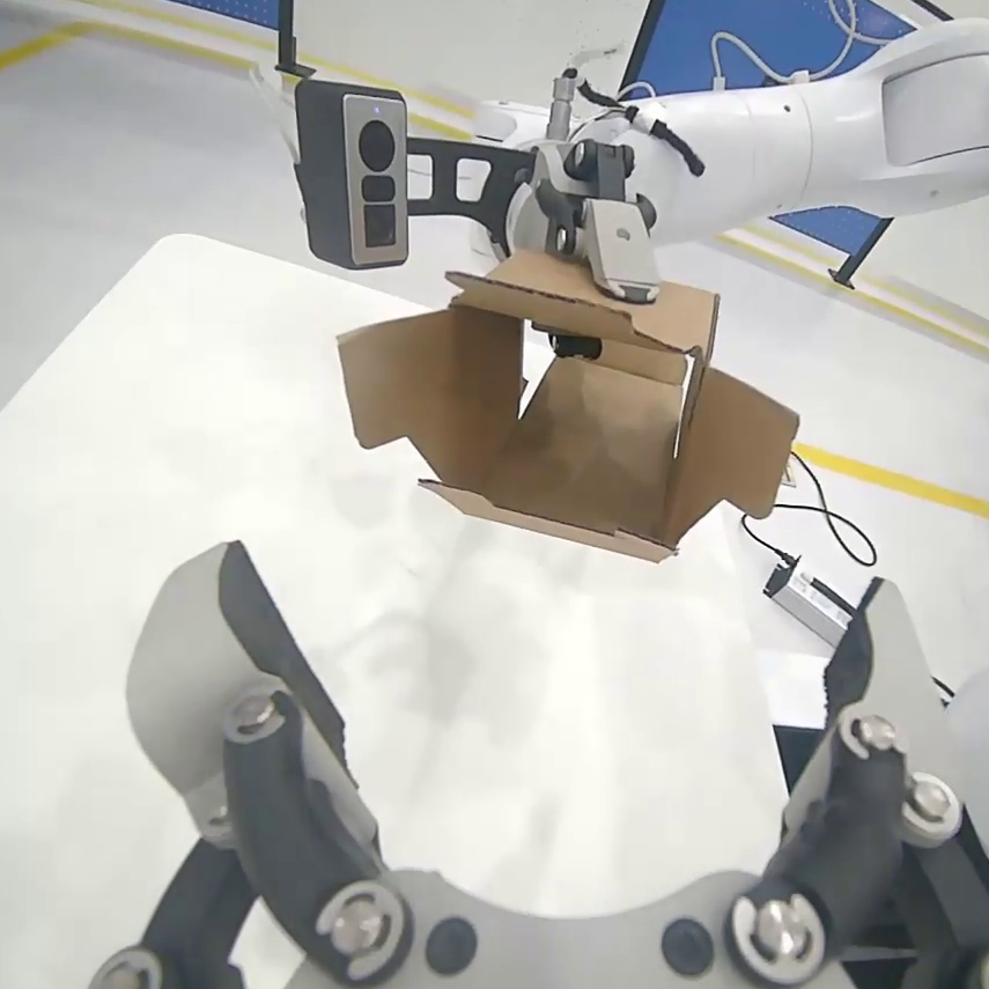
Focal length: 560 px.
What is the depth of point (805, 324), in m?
2.546
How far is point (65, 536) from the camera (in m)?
0.327
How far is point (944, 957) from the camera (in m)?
0.066
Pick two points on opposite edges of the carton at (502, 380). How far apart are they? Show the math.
Actual size ≈ 12.8 cm
Endpoints: (338, 339), (791, 454)
Size in pixels = √((791 - 338)² + (454 - 339)²) = 467 px
